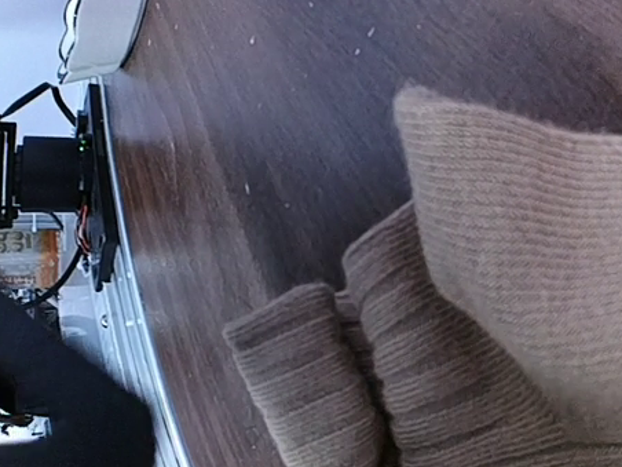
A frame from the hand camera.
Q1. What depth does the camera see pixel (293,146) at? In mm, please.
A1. That's 116 millimeters.

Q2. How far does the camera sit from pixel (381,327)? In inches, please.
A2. 3 inches or so.

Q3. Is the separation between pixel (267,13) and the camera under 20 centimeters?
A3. yep

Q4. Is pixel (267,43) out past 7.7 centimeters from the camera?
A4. yep

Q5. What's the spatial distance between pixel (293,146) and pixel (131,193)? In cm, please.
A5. Around 18 centimeters, point to point.

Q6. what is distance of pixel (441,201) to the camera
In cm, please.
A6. Maybe 6 centimeters.

